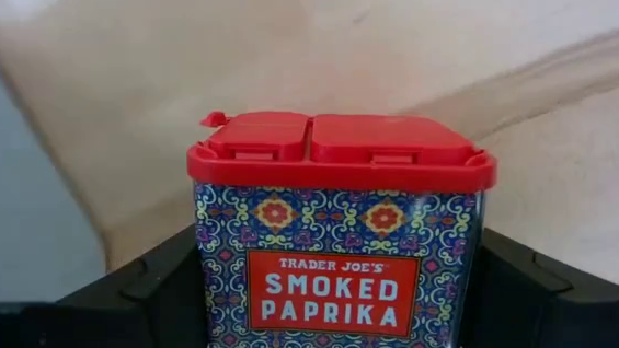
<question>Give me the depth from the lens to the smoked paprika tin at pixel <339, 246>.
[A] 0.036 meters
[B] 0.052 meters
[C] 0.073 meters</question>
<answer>[C]</answer>
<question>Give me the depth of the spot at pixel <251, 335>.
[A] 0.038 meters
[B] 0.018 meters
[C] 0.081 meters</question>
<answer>[C]</answer>
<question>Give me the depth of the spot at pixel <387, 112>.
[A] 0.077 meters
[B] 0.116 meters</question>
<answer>[B]</answer>
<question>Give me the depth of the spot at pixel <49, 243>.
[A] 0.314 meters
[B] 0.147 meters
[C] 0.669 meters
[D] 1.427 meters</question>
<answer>[B]</answer>
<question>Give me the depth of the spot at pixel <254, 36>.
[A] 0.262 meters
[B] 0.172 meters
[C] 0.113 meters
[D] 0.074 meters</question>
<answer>[C]</answer>
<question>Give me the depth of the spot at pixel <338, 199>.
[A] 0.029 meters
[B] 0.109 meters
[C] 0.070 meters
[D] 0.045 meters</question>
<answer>[C]</answer>
